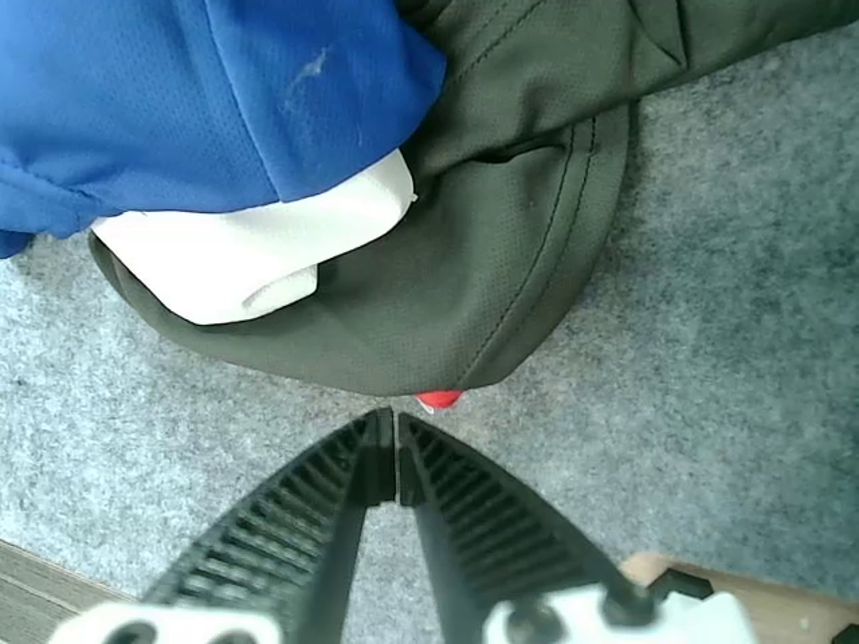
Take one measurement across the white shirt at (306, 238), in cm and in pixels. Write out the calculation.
Actual span ≈ 8.4 cm
Edges: (137, 278), (402, 216)
Span in the image = sqrt((402 - 137)^2 + (278 - 216)^2) = 272 px
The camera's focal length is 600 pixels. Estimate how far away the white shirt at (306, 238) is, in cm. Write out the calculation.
Distance = focal length * actual span / span in the image = 600 * 8.4 / 272 = 18.5 cm
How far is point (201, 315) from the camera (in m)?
0.188
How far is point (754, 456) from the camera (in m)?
0.192
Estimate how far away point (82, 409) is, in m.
0.269
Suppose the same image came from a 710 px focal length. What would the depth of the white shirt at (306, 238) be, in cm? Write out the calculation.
Distance = focal length * actual span / span in the image = 710 * 8.4 / 272 = 21.9 cm
